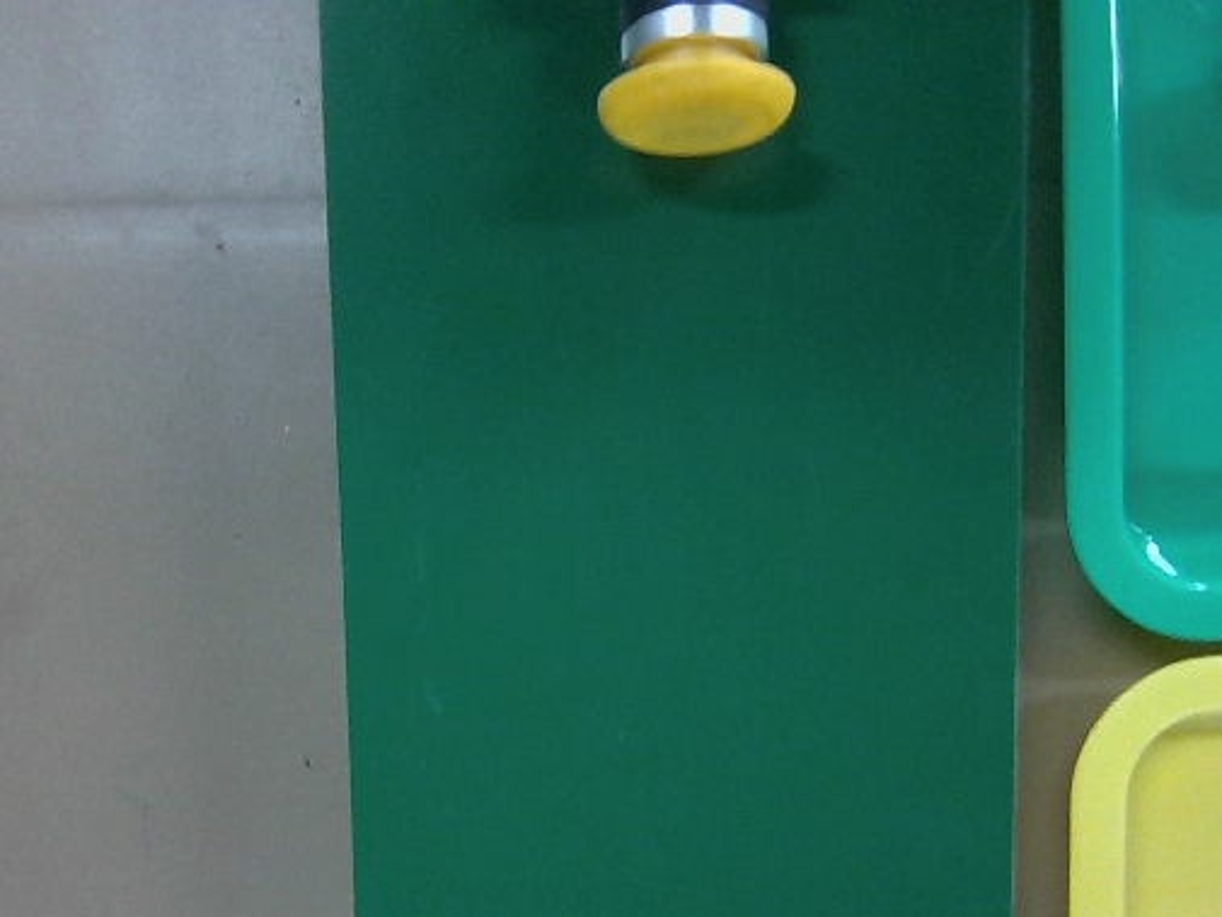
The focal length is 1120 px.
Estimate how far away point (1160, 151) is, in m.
0.301
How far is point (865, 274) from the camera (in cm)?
23.8
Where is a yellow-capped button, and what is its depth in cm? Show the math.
Location: (695, 97)
Edges: (601, 96), (794, 96)
Span in the image = 794 - 601 = 193 px
Actual span: about 3.8 cm
Depth = focal length * actual span / span in the image = 1120 * 3.8 / 193 = 22.1 cm
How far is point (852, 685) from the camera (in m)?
0.247
